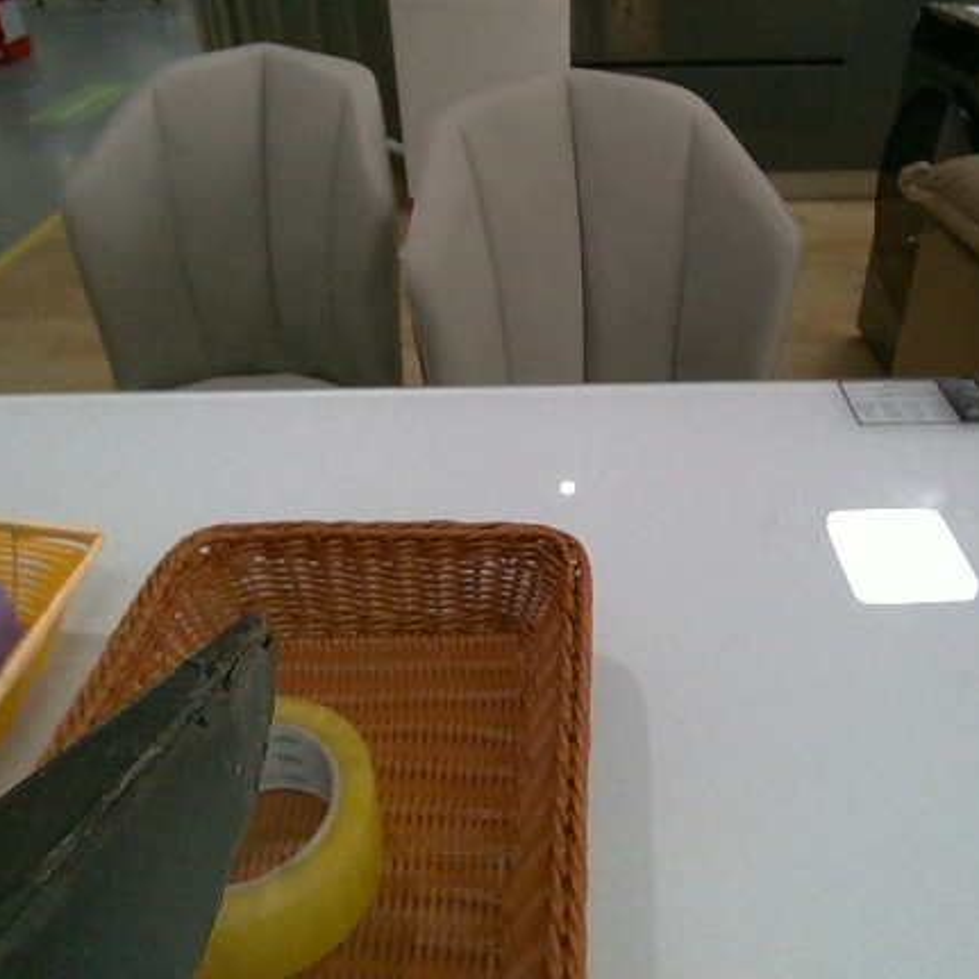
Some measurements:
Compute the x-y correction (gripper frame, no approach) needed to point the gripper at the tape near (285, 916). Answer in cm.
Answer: 12.3 cm left, 26.9 cm down
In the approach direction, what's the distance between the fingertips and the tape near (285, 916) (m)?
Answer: 0.137 m
